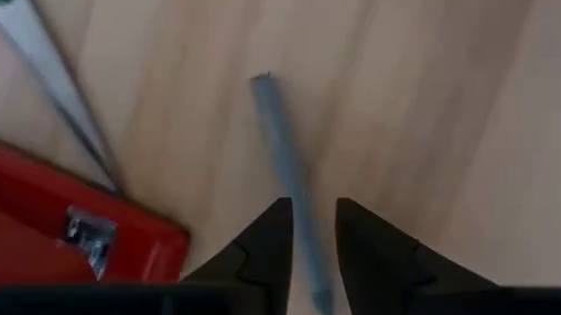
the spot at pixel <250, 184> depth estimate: 0.125 meters
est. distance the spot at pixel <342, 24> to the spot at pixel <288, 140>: 0.042 meters
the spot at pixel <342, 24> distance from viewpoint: 0.118 meters
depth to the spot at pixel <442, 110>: 0.117 meters
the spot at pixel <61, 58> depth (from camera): 0.126 meters
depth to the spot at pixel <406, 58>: 0.117 meters
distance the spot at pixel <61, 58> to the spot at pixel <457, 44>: 0.136 meters
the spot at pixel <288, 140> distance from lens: 0.121 meters
